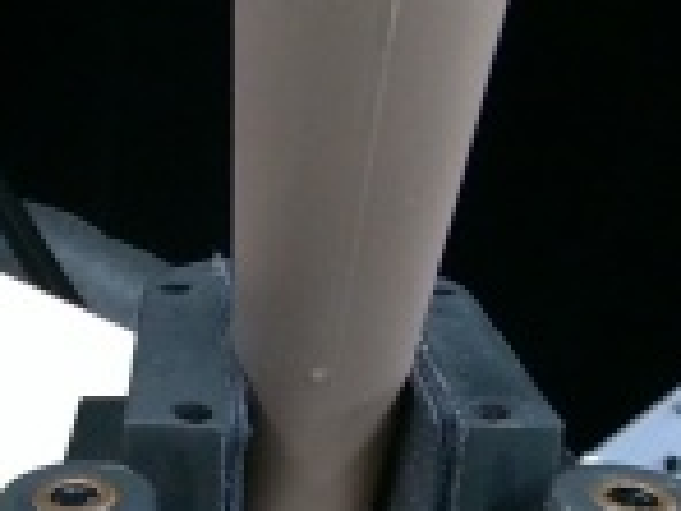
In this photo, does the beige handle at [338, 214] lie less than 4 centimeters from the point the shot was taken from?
No.

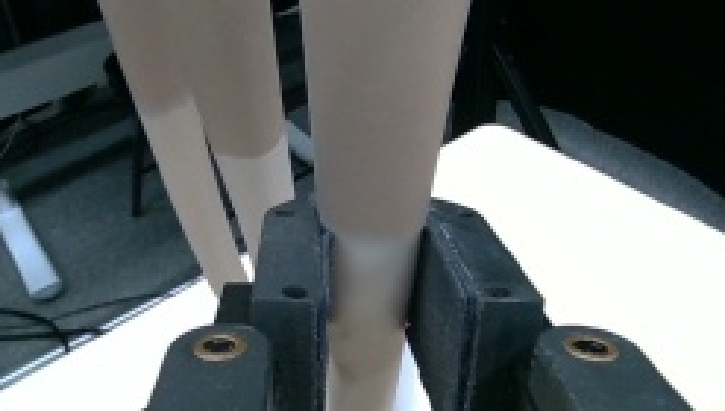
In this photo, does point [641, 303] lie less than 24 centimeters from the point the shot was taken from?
No.

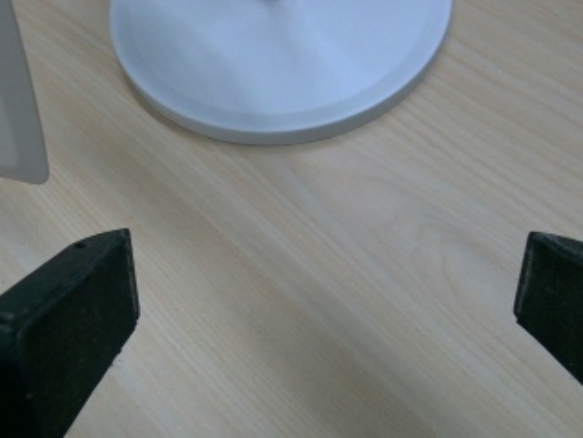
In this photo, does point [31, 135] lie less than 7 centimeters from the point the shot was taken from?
No.

